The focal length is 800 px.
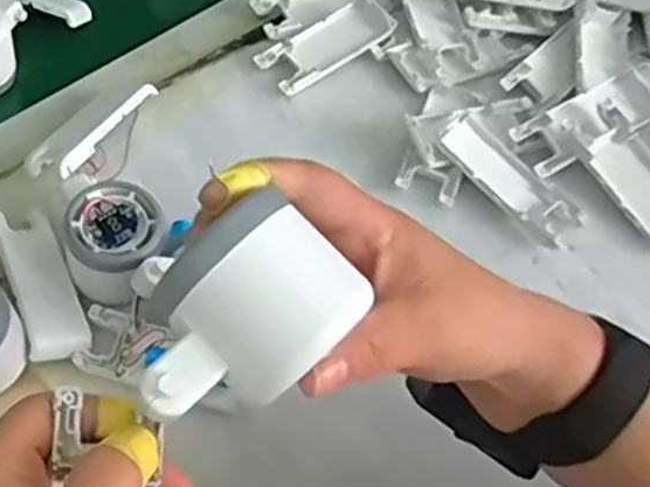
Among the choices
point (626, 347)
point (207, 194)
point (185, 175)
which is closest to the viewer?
point (207, 194)

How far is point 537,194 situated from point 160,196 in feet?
0.802

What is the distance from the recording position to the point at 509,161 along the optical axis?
57.8 centimetres

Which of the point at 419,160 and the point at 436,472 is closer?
the point at 436,472

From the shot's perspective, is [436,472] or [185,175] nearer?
[436,472]

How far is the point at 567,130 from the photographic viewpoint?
1.918ft

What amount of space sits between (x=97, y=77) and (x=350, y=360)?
37.0 centimetres

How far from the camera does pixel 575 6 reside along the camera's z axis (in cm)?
65.2

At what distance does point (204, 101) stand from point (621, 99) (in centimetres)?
28.0

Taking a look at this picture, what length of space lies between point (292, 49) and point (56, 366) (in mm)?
295

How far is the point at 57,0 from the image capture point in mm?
576

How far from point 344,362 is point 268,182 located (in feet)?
0.219

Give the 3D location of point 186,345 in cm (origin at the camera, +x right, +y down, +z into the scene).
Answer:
(-4.6, 3.3, 26.0)

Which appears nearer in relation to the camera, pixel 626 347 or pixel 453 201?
pixel 626 347

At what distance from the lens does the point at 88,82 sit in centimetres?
55.8

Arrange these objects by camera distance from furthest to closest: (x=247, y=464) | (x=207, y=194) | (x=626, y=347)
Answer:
(x=247, y=464), (x=626, y=347), (x=207, y=194)

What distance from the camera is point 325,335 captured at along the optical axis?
0.899 feet

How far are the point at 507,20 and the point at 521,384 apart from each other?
0.369m

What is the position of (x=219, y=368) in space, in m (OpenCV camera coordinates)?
(-0.035, 0.041, 0.261)

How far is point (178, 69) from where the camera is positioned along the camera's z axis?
1.921ft

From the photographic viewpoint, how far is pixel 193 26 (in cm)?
61.2

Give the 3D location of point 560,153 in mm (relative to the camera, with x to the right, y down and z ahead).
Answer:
(148, -60, 582)

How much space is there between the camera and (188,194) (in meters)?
0.526
